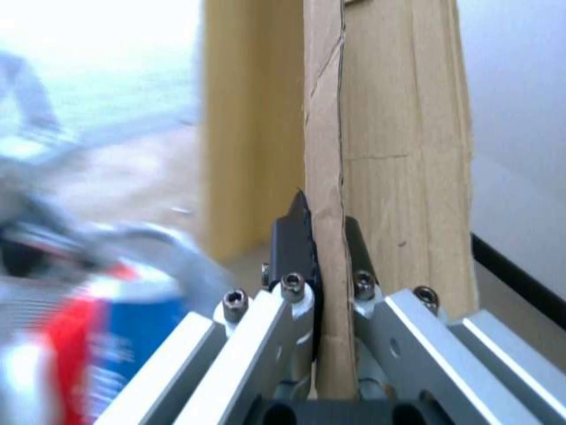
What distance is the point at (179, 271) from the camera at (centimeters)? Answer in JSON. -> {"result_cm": 32.2}
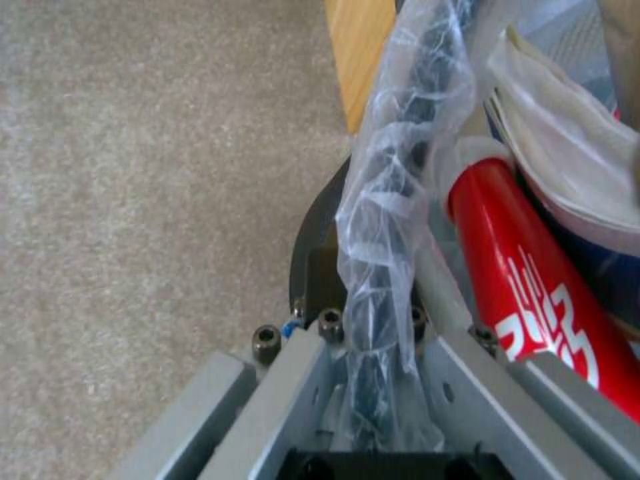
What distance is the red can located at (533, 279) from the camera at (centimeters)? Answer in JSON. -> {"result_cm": 16.4}
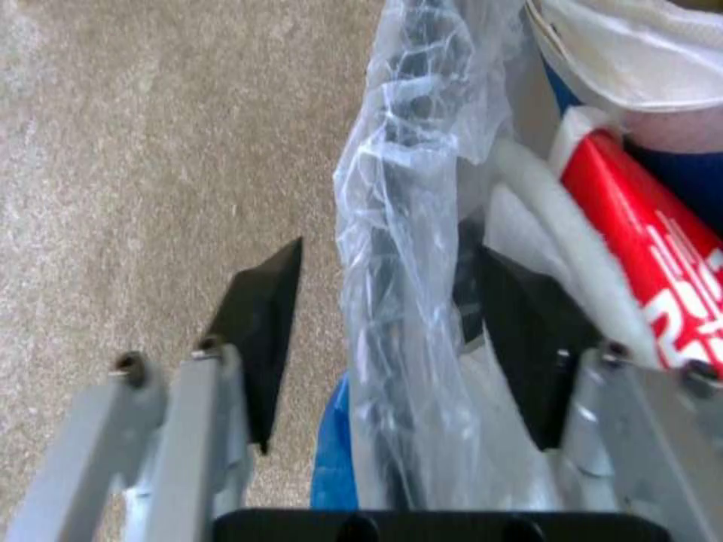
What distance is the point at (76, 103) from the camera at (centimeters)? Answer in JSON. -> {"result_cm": 36.8}
